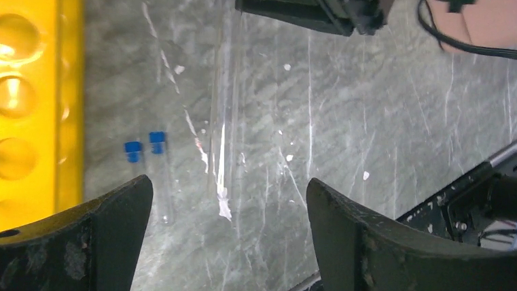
Q: Looking down from my wrist, is the yellow holed test-tube rack at (20, 47) off to my left?
[A] Yes [B] No
A: A
Q: what's the forward distance to the yellow holed test-tube rack at (20, 47) from the fingertips along the gripper's pointing direction
[A] 0.054m [B] 0.076m
A: A
